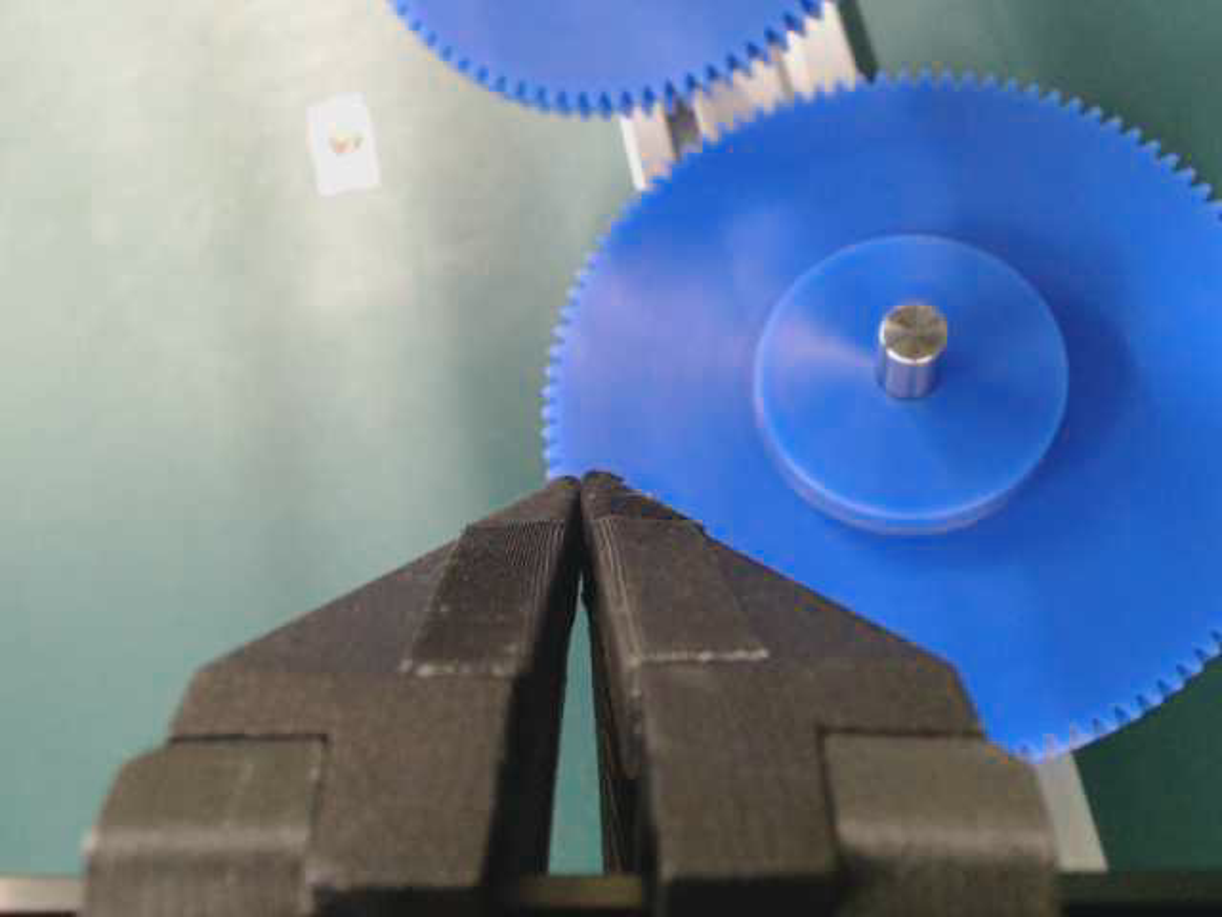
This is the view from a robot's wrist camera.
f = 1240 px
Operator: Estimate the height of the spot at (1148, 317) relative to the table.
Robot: Its height is 5.2 cm.
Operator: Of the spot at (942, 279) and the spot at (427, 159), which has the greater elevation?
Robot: The spot at (942, 279) is higher.
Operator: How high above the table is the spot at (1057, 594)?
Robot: Its height is 5.1 cm.
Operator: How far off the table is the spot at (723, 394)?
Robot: Its height is 5.2 cm.
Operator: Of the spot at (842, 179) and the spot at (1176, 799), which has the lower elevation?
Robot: The spot at (1176, 799) is lower.
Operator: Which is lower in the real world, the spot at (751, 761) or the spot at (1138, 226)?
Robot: It's the spot at (1138, 226).
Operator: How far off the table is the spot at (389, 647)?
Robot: It's 21.3 cm up.
